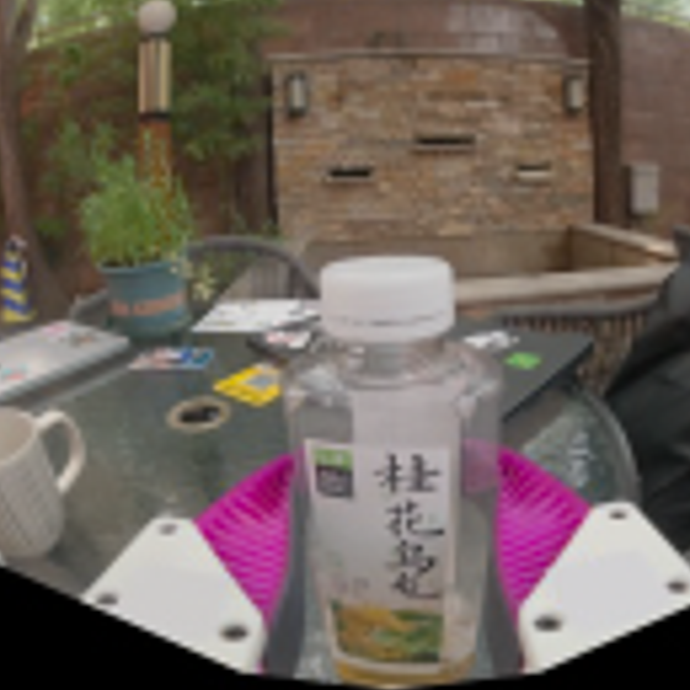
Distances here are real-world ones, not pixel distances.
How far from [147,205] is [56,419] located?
0.439 metres

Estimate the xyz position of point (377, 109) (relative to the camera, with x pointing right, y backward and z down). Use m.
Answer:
(0.206, -3.028, -1.665)

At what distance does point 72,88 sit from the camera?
250.8cm

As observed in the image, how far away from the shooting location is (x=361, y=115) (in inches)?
119.74

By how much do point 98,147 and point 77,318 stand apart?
6.023 ft

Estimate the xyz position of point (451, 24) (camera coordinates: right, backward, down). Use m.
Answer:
(0.775, -2.868, -2.409)

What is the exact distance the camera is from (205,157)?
2629 mm

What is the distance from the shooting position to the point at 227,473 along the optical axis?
0.363 meters

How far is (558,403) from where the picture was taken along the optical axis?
0.414 metres

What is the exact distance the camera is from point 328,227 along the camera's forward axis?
10.937 ft

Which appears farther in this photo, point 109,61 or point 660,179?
point 660,179

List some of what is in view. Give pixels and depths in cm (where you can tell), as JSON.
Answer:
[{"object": "glass bench", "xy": [125, 419]}, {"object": "water bottle", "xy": [393, 462]}, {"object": "white mug", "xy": [8, 478]}, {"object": "brick wall", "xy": [435, 109], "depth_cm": 302.0}]

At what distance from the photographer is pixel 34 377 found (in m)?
0.484

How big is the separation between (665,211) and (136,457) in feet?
14.916

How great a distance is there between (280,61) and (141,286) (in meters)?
2.974

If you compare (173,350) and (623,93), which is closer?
(173,350)

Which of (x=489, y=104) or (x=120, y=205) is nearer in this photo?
(x=120, y=205)

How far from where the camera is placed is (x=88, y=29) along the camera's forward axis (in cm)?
232.9
